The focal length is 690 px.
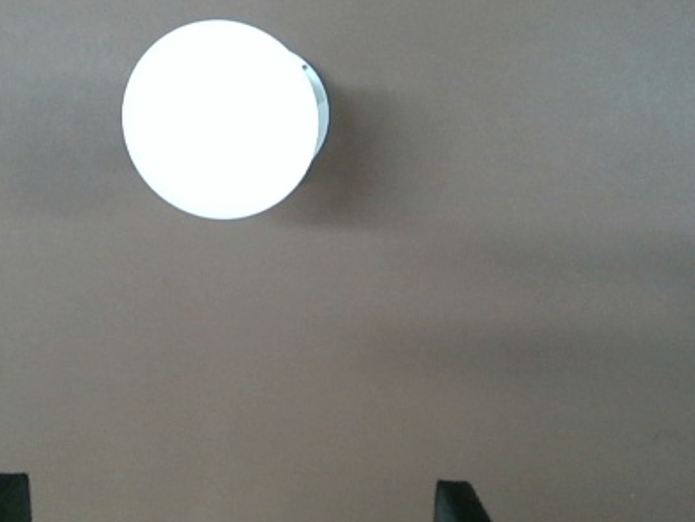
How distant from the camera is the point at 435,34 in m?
0.612

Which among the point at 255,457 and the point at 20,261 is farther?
the point at 255,457

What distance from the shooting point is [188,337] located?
65.0 cm

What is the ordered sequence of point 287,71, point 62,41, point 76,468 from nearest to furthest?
point 287,71 < point 62,41 < point 76,468

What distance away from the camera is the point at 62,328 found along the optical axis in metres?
0.642

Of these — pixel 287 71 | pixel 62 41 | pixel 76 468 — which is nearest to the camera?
pixel 287 71

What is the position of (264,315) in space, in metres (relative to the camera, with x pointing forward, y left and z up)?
(0.649, 0.080, -0.052)

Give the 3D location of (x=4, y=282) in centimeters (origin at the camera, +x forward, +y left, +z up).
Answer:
(63.2, 33.2, -2.1)

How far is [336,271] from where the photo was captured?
2.117 feet

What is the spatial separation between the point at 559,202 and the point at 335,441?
1.013 feet

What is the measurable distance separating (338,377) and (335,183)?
0.186 metres

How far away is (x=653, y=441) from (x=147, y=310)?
0.503 m

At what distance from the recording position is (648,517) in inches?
27.71

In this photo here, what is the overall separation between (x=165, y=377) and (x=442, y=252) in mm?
292

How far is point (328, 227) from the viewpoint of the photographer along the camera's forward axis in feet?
2.091

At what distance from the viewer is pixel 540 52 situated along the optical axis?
2.031 feet

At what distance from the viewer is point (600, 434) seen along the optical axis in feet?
2.251

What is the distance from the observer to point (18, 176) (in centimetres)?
61.4

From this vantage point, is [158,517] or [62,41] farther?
[158,517]

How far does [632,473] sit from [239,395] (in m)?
0.389

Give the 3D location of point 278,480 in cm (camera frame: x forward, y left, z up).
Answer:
(68.0, 7.0, -21.9)

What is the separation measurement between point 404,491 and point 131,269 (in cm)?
34.4

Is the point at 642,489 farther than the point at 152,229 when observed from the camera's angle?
Yes
